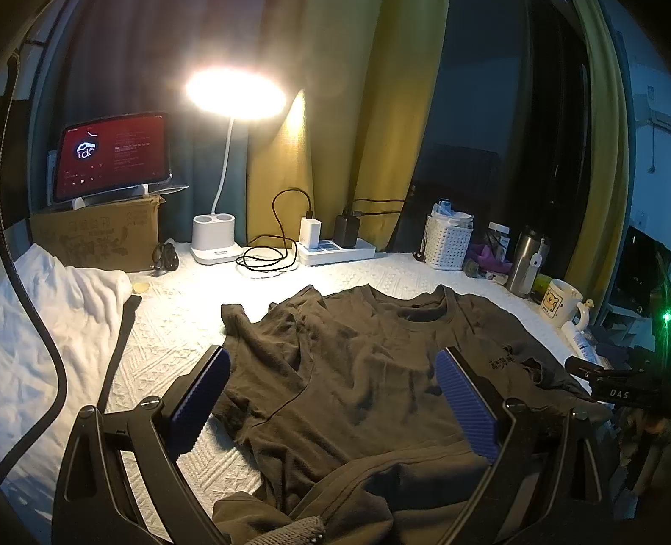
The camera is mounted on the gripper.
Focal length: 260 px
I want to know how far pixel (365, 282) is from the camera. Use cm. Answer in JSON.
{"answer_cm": 48.2}
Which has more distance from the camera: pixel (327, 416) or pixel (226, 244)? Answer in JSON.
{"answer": "pixel (226, 244)"}
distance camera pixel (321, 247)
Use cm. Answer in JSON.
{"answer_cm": 53.2}
